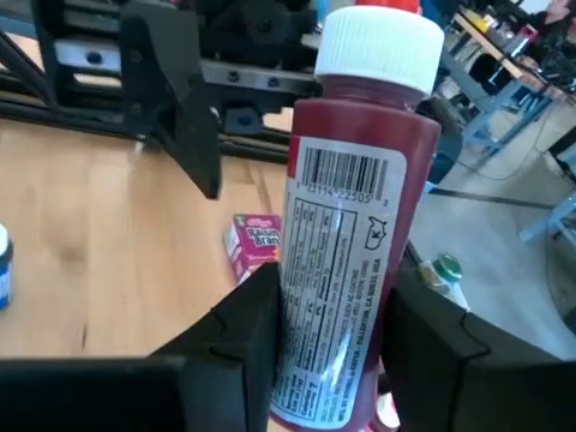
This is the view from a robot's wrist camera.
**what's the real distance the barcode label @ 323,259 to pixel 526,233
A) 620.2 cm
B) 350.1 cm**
B) 350.1 cm

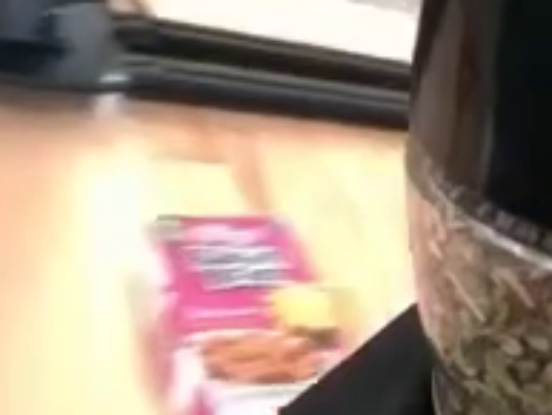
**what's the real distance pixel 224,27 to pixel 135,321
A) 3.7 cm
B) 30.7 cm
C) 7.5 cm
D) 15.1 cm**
B) 30.7 cm

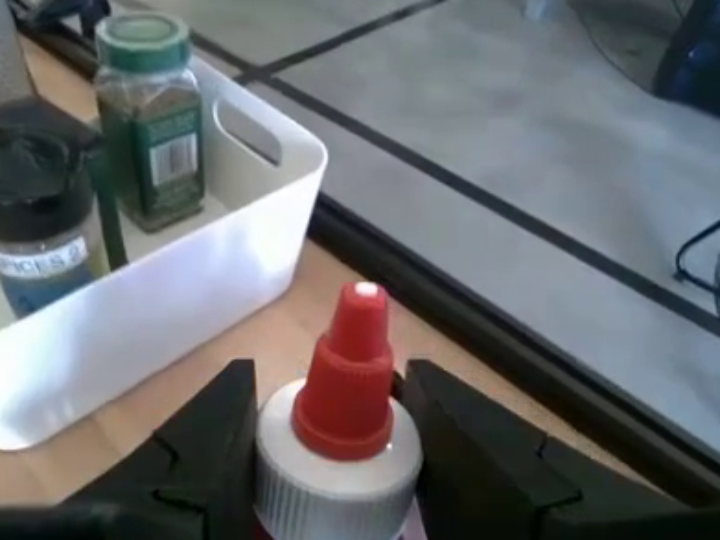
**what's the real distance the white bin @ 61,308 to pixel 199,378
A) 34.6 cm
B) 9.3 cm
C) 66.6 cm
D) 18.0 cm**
B) 9.3 cm

